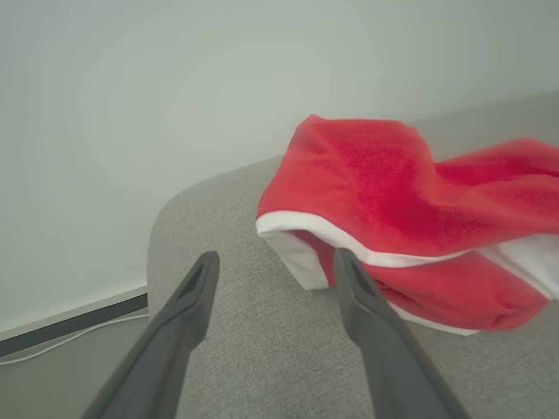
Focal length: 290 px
* **the seat seen at (261, 349) / the surface at (400, 63) distance (centimeters):** 58.0
* **the surface at (151, 122) / the surface at (27, 27) distance (centimeters):** 18.8
* **the surface at (81, 58) / the surface at (137, 119) distance (centimeters):** 10.6
* **the surface at (255, 295) / the surface at (390, 76) distance (centimeters):** 54.2
* **the seat seen at (261, 349) camera range (centimeters):** 16.6
* **camera depth of the surface at (137, 119) (centimeters):** 47.4
* **the surface at (151, 122) or the surface at (27, 27) farther away:** surface at (151, 122)
